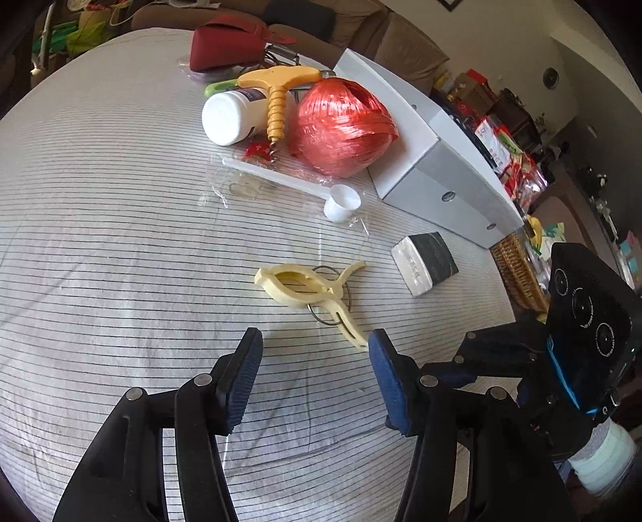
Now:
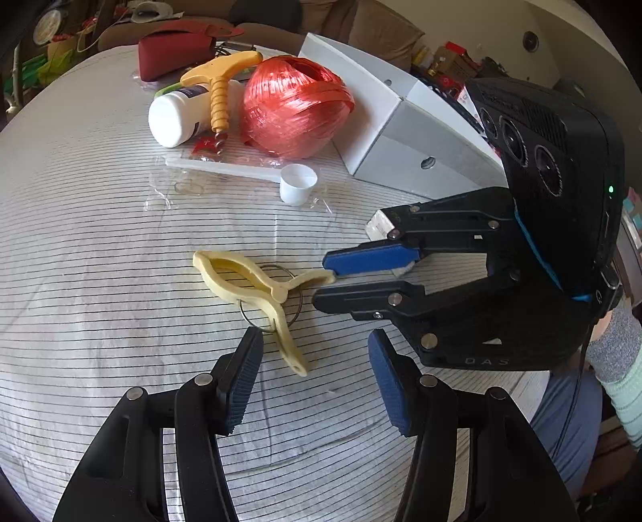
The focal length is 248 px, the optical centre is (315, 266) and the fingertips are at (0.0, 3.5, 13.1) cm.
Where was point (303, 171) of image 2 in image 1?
[350, 193]
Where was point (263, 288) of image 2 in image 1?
[317, 294]
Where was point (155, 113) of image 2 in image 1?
[212, 108]
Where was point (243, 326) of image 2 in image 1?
[293, 328]
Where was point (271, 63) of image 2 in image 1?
[331, 84]
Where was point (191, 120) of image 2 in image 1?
[248, 123]
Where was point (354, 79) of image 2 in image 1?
[393, 108]
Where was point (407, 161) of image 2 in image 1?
[431, 193]
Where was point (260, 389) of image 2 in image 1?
[305, 384]
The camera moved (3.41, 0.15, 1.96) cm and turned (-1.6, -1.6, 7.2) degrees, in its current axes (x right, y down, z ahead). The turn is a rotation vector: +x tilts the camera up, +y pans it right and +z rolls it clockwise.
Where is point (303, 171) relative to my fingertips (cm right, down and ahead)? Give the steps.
Same point in image 1: (350, 193)
Lens distortion: small
With the camera's turn undone = (350, 193) rotated by (1.6, 1.6, -7.2) degrees = (347, 181)
Parallax in x = 347 - 303 = 44 px
Pixels from centre = 347 - 315 = 32 px
Depth = (focal length * move right - pixels from centre * move ahead) / parallax = (248 * 3.41 - 32 * 1.96) / 44 = (845.68 - 62.72) / 44 = 782.96 / 44 = 17.8 cm
Right of the camera: about -0.9 cm
Down from the camera: about -7.2 cm
From the fingertips = (right, down, depth) - fingertips = (-0.9, -7.2, 17.8) - (0.0, 3.5, 13.1) = (-0.9, -10.7, 4.7) cm
Between the fingers? no
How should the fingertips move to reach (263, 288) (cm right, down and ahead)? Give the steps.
Same point in image 1: (317, 294)
Lens distortion: small
With the camera's turn undone = (317, 294) rotated by (1.6, 1.6, -7.2) degrees = (327, 286)
Parallax in x = 327 - 263 = 64 px
Pixels from centre = 327 - 315 = 12 px
Depth = (focal length * move right - pixels from centre * move ahead) / parallax = (248 * 3.41 - 12 * 1.96) / 64 = (845.68 - 23.52) / 64 = 822.16 / 64 = 12.8 cm
Right of the camera = (x - centre x) * depth / focal length = (263 - 315) * 12.8 / 248 = -2.7 cm
Down from the camera = (y - centre y) * depth / focal length = (288 - 266) * 12.8 / 248 = 1.1 cm
From the fingertips = (right, down, depth) - fingertips = (-2.7, 1.1, 12.8) - (0.0, 3.5, 13.1) = (-2.7, -2.4, -0.3) cm
Between the fingers? no
